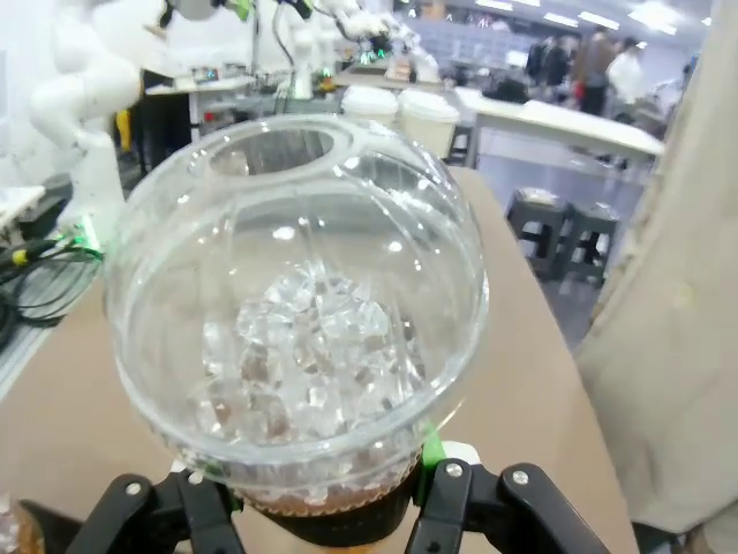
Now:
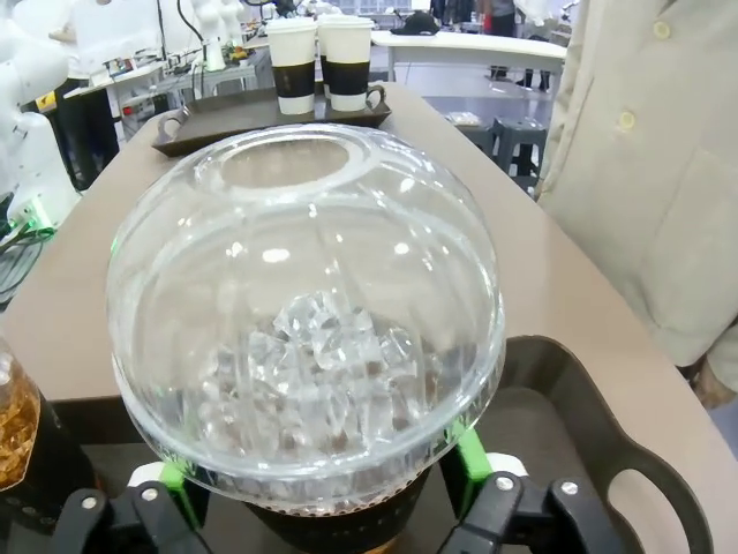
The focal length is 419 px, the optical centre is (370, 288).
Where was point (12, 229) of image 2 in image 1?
[59, 240]
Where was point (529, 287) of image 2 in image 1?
hidden
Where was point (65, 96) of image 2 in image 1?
[147, 92]
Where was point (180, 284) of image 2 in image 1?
moved
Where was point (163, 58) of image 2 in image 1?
[251, 73]
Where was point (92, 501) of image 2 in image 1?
on the gripper
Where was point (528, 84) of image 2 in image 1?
[608, 161]
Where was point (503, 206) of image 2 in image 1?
[544, 377]
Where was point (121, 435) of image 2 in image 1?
out of view
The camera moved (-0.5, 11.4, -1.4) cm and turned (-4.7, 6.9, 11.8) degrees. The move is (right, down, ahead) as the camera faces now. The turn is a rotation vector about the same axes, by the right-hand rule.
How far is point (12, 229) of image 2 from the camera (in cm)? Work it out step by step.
Match in image 1: (59, 240)
Lens distortion: too large to triangulate
Depth ≈ 63.8 cm
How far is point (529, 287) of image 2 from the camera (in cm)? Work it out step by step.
Match in image 1: hidden, so can't triangulate
Depth ≈ 33.1 cm
